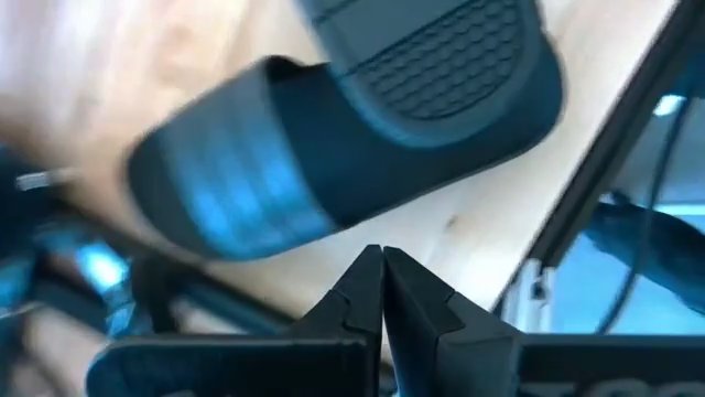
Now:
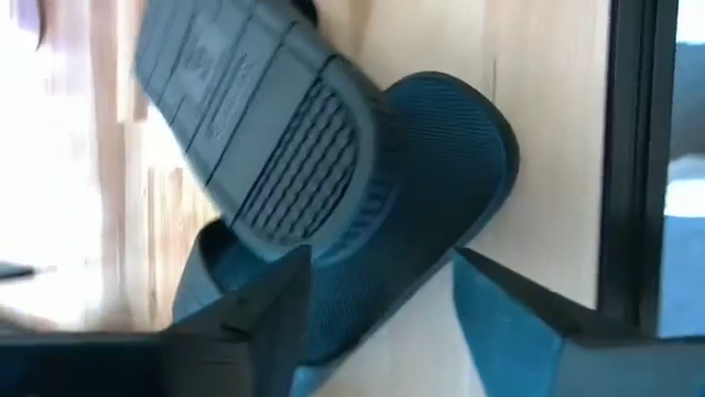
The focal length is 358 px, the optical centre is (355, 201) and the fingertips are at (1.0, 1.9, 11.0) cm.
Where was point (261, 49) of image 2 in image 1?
out of view
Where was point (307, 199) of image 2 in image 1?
[447, 87]
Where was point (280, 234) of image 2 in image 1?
[402, 106]
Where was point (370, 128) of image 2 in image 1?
[535, 54]
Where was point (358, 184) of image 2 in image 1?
[502, 96]
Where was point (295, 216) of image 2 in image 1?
[427, 97]
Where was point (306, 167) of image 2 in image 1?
[458, 59]
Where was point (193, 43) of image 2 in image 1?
out of view
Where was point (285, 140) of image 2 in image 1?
[441, 24]
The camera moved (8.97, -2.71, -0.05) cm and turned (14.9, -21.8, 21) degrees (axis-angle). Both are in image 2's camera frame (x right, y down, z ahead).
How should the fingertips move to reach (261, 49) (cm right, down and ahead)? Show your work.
Same point in image 1: out of view, so can't triangulate
Estimated depth ≈ 13.9 cm
Right of the camera = (x − centre x) × depth ÷ focal length = (261 − 355) × 13.9 ÷ 358 = -3.6 cm
Down from the camera = (y − centre y) × depth ÷ focal length = (49 − 201) × 13.9 ÷ 358 = -5.9 cm
Offset = (right, down, depth) − fingertips = (-3.6, -5.9, 13.9) − (1.0, 1.9, 11.0) = (-4.6, -7.8, 2.9) cm
Between the fingers? no
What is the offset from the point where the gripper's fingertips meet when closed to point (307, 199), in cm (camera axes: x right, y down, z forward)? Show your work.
Same point in image 1: (447, 87)
Lens distortion: small
With the camera's turn undone = (447, 87) rotated by (-14.9, 21.8, -21) degrees = (563, 119)
Shift in x = 563 − 307 = 256 px
Pixels from centre = 563 − 355 = 208 px
Depth = (focal length × move right − pixels from centre × move ahead) ÷ shift = (358 × 8.97 − 208 × (-0.05)) ÷ 256 = (3211.26 − (-10.4)) ÷ 256 = 3221.66 ÷ 256 = 12.6 cm
Right of the camera = (x − centre x) × depth ÷ focal length = (307 − 355) × 12.6 ÷ 358 = -1.7 cm
Down from the camera = (y − centre y) × depth ÷ focal length = (199 − 201) × 12.6 ÷ 358 = -0.1 cm
Offset = (right, down, depth) − fingertips = (-1.7, -0.1, 12.6) − (1.0, 1.9, 11.0) = (-2.7, -2.0, 1.6) cm
Between the fingers? no
